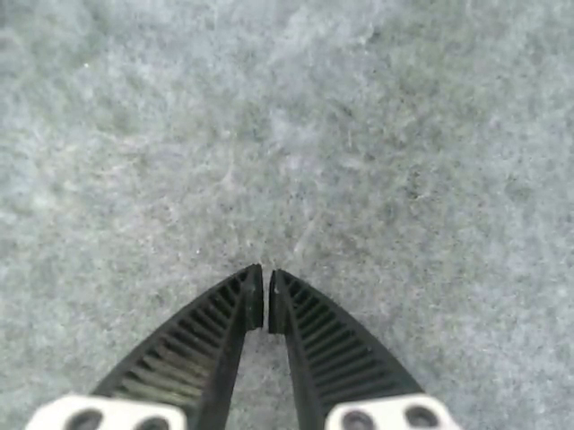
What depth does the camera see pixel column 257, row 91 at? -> ~5.0 in
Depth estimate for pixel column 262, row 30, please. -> ~5.0 in
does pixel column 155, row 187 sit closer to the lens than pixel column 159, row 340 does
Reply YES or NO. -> NO
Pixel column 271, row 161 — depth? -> ~5.0 in
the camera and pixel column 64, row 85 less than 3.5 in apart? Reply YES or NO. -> NO
